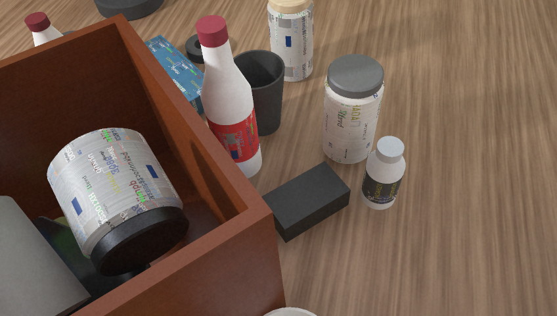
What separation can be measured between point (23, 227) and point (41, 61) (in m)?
0.193

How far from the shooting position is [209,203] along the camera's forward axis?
495 mm

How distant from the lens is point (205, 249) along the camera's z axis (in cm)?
26.8

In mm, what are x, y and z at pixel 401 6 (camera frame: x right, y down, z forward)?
(238, -294, 788)

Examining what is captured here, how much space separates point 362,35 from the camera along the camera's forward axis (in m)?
0.741

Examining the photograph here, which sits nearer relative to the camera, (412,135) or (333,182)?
(333,182)

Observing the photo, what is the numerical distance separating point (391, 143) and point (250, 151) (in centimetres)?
17.9

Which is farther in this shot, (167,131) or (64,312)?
(167,131)

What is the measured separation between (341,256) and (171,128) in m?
0.251

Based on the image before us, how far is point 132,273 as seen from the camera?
35.3 centimetres

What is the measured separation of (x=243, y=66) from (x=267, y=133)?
10.3 cm

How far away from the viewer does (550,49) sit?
2.263 feet

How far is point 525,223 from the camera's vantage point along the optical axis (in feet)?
1.649

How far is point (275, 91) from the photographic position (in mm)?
538

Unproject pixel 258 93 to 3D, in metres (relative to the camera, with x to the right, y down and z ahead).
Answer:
(-0.026, -0.083, 0.526)

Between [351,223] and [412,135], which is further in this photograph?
[412,135]

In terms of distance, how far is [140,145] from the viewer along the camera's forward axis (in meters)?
0.340
